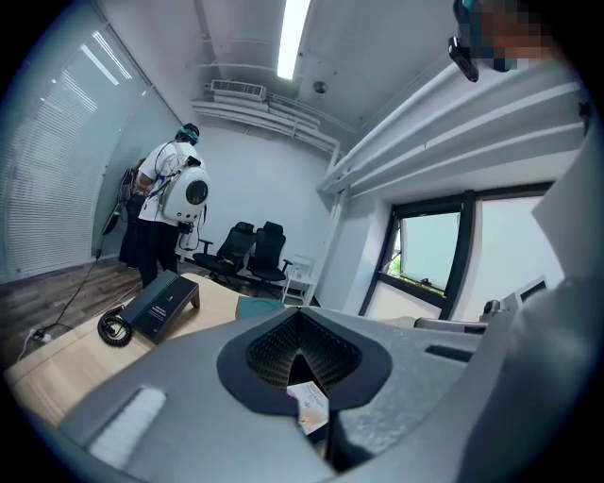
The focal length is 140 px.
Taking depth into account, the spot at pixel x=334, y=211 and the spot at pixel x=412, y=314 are 1.74 meters apart.
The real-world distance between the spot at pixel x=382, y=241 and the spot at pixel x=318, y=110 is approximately 2.32 meters.
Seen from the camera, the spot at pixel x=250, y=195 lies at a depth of 2.41 meters.
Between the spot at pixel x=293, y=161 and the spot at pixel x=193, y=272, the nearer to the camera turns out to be the spot at pixel x=193, y=272.
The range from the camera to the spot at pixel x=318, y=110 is 1.91 meters.
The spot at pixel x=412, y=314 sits 1.03 meters from the camera.
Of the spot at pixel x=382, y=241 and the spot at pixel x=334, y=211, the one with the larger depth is the spot at pixel x=334, y=211.
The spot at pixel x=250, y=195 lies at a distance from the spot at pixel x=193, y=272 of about 1.64 meters.
